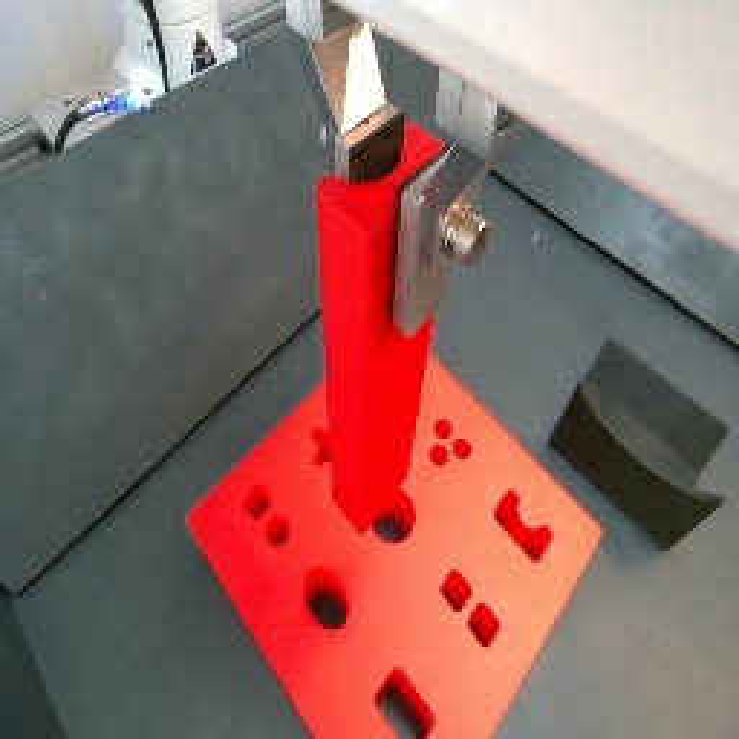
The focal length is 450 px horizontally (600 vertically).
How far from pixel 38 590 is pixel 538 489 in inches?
16.02

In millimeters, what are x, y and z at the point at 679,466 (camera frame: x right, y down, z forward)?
(300, 66, 421)

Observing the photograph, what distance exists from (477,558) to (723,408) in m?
0.324

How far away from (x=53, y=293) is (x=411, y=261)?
0.337 m

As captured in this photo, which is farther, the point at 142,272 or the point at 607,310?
the point at 607,310

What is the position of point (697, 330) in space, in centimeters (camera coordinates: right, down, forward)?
(38.3, -3.6, 51.0)

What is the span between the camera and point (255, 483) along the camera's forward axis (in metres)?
0.356

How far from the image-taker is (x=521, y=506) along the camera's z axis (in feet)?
1.159

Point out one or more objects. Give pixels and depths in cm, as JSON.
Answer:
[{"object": "flat red board", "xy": [275, 535], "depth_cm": 35.3}]

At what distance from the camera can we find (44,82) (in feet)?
1.954

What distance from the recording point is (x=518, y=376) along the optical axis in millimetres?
473

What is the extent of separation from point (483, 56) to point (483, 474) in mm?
316

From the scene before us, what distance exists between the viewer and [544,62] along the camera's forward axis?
70 millimetres

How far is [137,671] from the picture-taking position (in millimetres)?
337

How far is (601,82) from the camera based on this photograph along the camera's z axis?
0.064 meters

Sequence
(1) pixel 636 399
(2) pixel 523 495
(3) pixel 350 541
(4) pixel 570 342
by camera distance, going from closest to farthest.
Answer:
(3) pixel 350 541 < (2) pixel 523 495 < (1) pixel 636 399 < (4) pixel 570 342

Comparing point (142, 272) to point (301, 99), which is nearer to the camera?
point (142, 272)

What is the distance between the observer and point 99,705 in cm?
32.7
